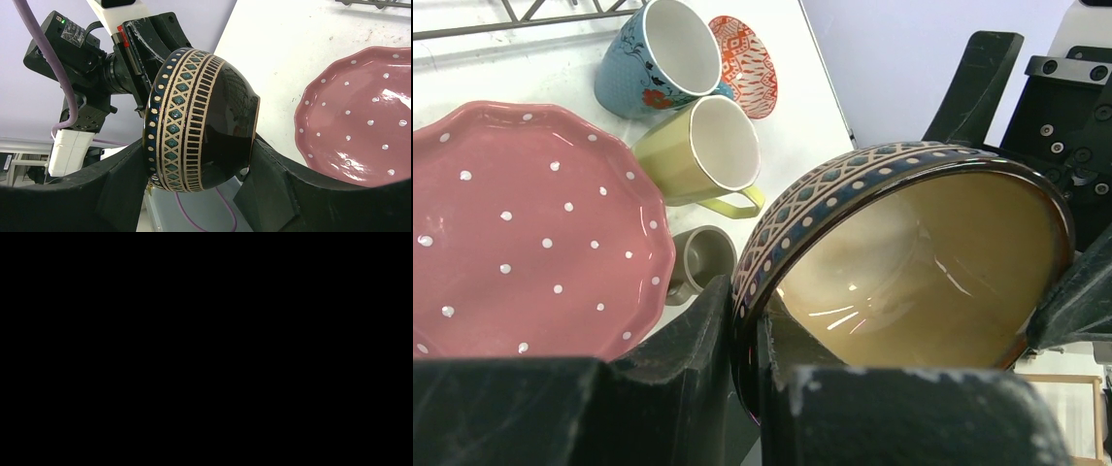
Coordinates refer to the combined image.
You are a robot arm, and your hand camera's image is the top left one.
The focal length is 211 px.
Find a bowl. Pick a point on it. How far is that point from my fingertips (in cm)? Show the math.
Where the fingertips would meet: pixel (199, 141), depth: about 14.9 cm
Bowl: pixel (204, 125), depth: about 12.0 cm
Forward = object depth - fingertip depth = 12.0 - 14.9 = -2.9 cm
Right of the fingertips: about 0.3 cm
Down from the fingertips: about -1.2 cm
Total distance = sqrt(forward^2 + right^2 + down^2) = sqrt((-2.9)^2 + 0.3^2 + (-1.2)^2) = 3.2 cm
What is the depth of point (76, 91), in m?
0.270
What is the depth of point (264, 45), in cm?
52.4
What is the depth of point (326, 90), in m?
0.329
